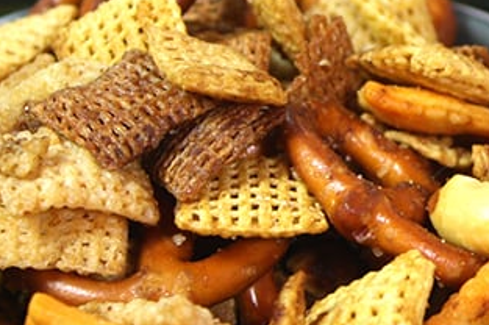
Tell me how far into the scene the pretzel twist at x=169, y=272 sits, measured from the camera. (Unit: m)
0.314 m
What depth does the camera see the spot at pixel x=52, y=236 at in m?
0.312 m
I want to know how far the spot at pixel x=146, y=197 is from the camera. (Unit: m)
0.317 m
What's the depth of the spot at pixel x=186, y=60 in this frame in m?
0.319 m
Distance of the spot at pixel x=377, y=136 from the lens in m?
0.333 m
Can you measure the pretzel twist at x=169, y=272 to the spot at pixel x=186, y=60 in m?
0.025 m
